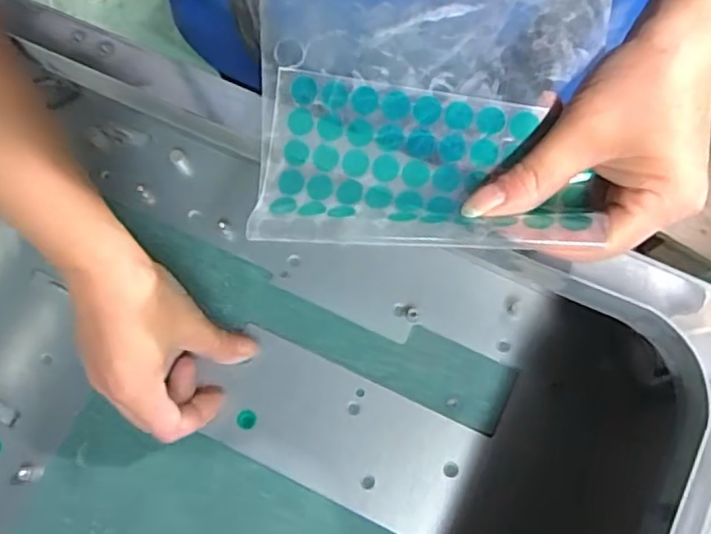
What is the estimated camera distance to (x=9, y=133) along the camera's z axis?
270mm

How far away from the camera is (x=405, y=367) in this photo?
1.239ft

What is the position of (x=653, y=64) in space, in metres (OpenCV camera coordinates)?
(0.106, -0.072, 0.220)

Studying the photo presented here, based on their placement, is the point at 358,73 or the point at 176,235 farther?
the point at 176,235

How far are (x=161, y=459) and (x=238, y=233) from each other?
0.145m

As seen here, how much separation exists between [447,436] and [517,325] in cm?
8.0

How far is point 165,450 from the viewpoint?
1.199ft

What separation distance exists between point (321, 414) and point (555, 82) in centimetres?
22.9

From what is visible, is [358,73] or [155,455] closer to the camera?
[358,73]

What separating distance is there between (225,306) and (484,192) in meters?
0.206

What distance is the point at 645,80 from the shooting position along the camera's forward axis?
220 millimetres

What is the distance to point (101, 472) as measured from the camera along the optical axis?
0.367 m

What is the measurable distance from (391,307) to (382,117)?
6.13 inches

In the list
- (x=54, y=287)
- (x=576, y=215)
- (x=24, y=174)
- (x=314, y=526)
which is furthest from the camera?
(x=54, y=287)

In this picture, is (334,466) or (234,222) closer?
(334,466)

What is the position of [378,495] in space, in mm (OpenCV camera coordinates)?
(14, 132, 358)

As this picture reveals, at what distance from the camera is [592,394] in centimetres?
36.2

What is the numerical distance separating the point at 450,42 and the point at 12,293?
0.314m

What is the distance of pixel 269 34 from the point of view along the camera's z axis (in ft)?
0.835

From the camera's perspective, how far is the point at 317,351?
0.382 m

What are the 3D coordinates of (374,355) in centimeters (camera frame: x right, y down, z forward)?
(1.2, 5.5, 38.1)

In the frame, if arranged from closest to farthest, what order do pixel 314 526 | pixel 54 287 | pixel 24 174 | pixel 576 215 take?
1. pixel 576 215
2. pixel 24 174
3. pixel 314 526
4. pixel 54 287

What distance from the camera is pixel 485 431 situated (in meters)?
0.365
